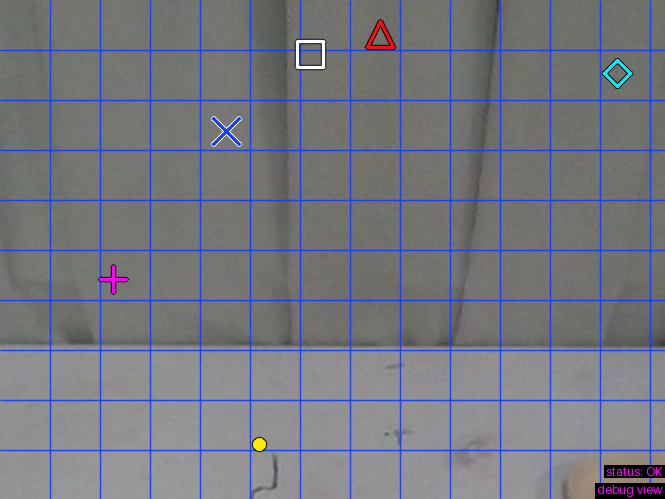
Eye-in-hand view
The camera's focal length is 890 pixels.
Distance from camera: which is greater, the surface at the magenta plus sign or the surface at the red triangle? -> the surface at the magenta plus sign
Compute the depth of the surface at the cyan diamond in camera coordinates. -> approx. 0.517 meters
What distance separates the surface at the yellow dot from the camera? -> approx. 0.530 meters
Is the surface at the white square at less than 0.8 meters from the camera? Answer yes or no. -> yes
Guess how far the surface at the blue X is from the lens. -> approx. 0.538 meters
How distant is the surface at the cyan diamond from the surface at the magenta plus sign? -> approx. 0.342 meters
